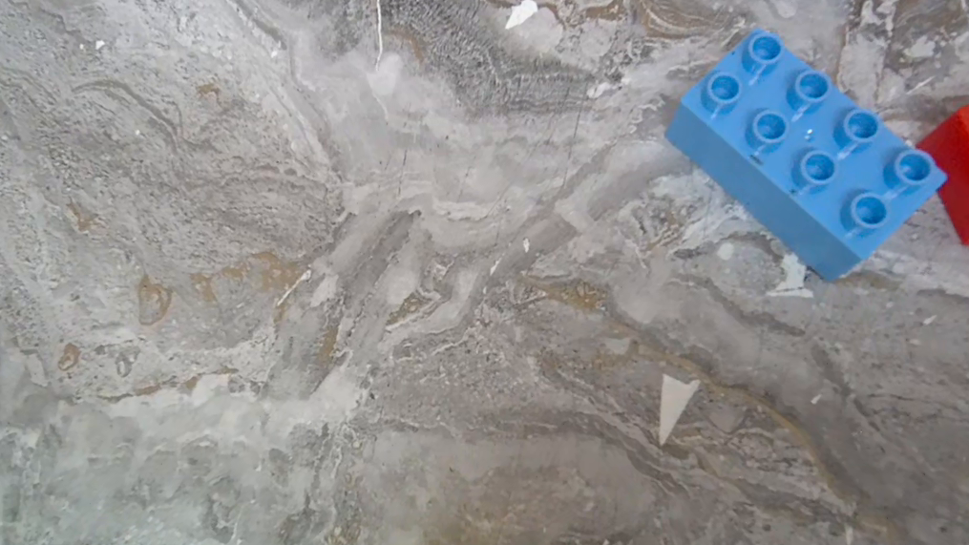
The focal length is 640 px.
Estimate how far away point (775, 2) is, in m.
0.209
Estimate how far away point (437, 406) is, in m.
0.196
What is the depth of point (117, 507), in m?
0.204
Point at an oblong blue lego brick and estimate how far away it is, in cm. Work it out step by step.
Position in the image: (802, 155)
Opposite edges: (713, 70), (892, 233)
Span in pixels = sqrt((892 - 713)^2 + (233 - 70)^2) = 242 px
Actual span ≈ 6.3 cm
Distance from the camera = focal length * actual span / span in pixels = 640 * 6.3 / 242 = 16.7 cm
